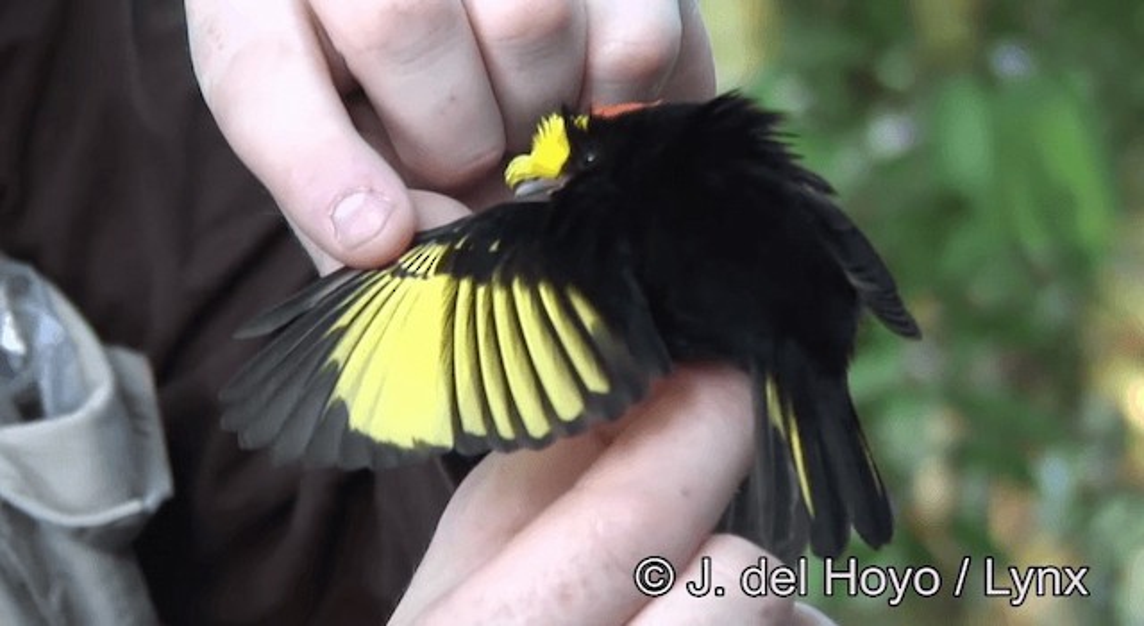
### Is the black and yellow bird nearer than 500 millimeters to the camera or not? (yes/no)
yes

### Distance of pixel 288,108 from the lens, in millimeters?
430 millimeters

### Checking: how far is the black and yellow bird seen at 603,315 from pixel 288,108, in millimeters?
90 millimeters

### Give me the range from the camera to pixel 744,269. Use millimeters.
394 millimeters

